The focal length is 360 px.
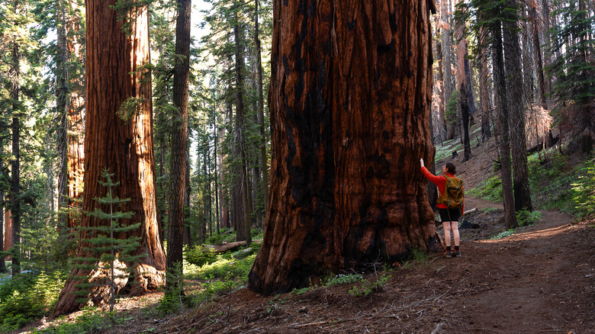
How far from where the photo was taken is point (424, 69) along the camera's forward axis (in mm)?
6219

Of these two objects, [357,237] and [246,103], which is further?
[246,103]

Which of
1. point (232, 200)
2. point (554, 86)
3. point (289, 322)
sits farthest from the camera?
point (232, 200)

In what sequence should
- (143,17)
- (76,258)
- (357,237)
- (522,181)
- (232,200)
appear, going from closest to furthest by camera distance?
(357,237) < (76,258) < (143,17) < (522,181) < (232,200)

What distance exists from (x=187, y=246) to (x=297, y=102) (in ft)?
40.7

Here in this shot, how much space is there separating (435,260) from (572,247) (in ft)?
10.2

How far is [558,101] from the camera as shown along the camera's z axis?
641 inches

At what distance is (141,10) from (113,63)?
1643 millimetres

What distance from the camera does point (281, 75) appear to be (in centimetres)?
633

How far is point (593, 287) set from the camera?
12.6 feet

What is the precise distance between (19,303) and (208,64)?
39.4 meters

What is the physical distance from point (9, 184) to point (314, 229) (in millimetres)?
23095

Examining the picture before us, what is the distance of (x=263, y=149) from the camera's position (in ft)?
57.4

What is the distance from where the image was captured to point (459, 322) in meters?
3.37

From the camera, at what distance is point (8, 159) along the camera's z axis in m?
20.2

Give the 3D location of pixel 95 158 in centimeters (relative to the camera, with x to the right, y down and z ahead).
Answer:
(-535, -23, 944)

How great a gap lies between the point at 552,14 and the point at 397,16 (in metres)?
12.5

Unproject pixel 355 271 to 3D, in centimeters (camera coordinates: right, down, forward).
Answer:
(92, 163, 558)

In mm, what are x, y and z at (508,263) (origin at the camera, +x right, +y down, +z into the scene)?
(3282, 1501, 5535)

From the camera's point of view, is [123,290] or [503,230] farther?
[503,230]

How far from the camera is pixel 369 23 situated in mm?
5781

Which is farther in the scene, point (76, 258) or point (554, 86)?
point (554, 86)

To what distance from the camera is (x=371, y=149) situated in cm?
589
